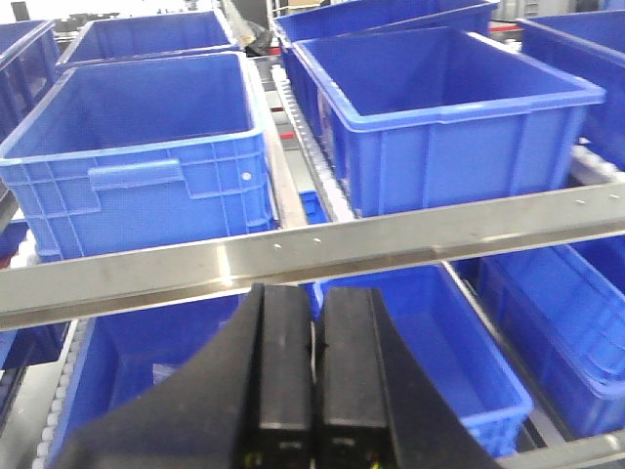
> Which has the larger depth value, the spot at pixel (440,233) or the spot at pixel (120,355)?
Probably the spot at pixel (120,355).
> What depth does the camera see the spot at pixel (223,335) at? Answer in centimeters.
About 9.4 cm.
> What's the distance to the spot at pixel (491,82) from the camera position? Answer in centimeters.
The depth is 88.5 cm.
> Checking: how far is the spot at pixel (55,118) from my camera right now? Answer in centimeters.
Looks like 76.1 cm.
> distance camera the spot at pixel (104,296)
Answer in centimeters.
Close to 66.7 cm.
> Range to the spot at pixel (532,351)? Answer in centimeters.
About 109.4 cm.
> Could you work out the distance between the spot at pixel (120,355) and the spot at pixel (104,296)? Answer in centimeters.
The distance is about 58.8 cm.
